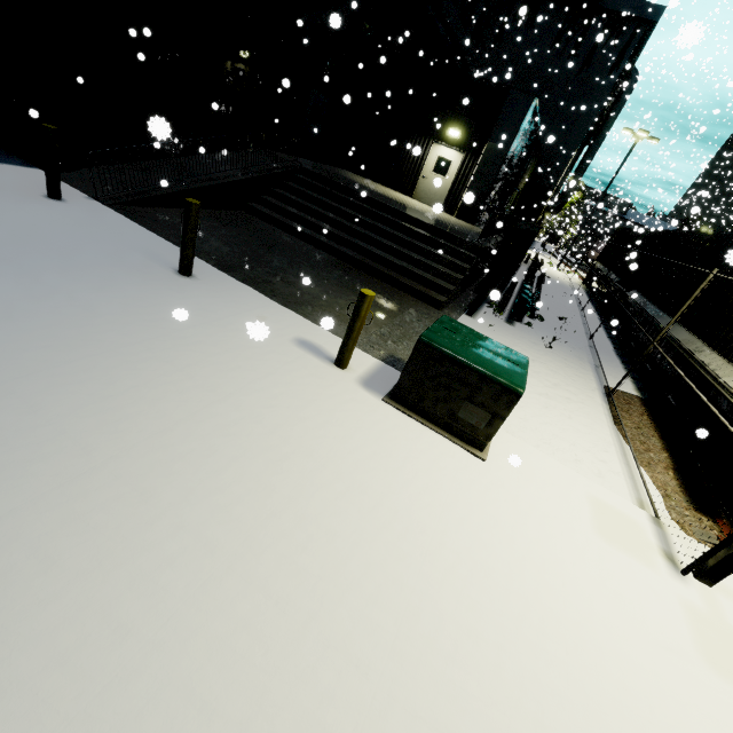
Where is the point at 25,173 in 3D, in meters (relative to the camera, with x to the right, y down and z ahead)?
(-6.70, -3.79, 7.21)

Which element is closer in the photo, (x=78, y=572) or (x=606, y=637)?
(x=78, y=572)

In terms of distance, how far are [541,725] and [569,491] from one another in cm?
276

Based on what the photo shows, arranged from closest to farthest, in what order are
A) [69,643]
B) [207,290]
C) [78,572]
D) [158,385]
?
[69,643]
[78,572]
[158,385]
[207,290]

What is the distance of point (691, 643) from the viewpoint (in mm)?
3340

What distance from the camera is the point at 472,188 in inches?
629

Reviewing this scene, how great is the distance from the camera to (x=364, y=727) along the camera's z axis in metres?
2.06

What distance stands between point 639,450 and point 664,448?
704mm

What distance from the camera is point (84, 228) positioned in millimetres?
6082

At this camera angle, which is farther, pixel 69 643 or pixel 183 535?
pixel 183 535

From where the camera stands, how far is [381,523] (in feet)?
10.7

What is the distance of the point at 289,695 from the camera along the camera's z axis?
6.78 feet

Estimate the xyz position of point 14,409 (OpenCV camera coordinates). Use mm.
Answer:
(-2823, 344, 2938)

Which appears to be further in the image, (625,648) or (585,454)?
(585,454)

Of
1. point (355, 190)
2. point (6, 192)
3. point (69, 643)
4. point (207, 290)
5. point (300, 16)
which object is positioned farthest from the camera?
point (300, 16)

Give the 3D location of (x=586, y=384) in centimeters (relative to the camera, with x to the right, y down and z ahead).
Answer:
(531, 43, 883)

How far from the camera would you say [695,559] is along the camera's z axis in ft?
13.3

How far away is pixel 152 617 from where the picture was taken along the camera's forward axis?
7.05ft

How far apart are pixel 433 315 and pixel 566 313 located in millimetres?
9643

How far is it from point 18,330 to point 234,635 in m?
3.63

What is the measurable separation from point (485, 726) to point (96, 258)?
6815 mm

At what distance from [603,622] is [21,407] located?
5.22 m

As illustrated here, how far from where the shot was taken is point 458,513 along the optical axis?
3672 mm
